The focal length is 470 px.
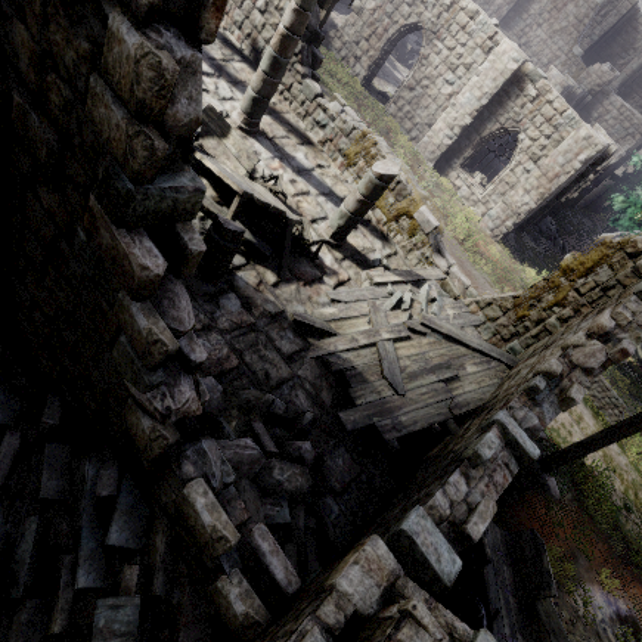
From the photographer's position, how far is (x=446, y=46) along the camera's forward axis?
74.1 ft

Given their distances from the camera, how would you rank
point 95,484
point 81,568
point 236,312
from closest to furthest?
1. point 81,568
2. point 95,484
3. point 236,312

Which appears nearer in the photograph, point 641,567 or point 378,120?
point 641,567

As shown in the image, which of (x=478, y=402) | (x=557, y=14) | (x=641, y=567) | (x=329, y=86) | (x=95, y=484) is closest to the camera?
(x=95, y=484)

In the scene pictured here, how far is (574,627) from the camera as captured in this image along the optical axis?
9.93 meters

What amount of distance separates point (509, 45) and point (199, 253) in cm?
2188

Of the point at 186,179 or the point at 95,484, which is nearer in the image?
the point at 186,179

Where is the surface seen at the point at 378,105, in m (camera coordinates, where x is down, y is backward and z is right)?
(-10.89, -24.94, 2.99)

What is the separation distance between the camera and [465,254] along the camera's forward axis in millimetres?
19909

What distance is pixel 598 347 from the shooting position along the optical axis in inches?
317

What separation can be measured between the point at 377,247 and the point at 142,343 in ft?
30.4

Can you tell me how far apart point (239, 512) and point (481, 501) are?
320 cm

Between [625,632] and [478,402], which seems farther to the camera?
[625,632]

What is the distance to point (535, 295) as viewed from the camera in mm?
11174

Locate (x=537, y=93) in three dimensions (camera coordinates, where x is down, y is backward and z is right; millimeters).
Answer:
(-9727, -20818, 9404)

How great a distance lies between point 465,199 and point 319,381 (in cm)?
1845

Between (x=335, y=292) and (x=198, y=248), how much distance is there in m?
6.19

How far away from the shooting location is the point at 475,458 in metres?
5.91

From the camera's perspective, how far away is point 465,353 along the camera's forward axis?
1020cm

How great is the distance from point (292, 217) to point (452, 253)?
11.4 meters

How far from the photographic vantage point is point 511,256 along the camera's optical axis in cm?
2314

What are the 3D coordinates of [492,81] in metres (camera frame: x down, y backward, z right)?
(-10.48, -21.46, 7.61)

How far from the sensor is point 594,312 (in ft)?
31.5
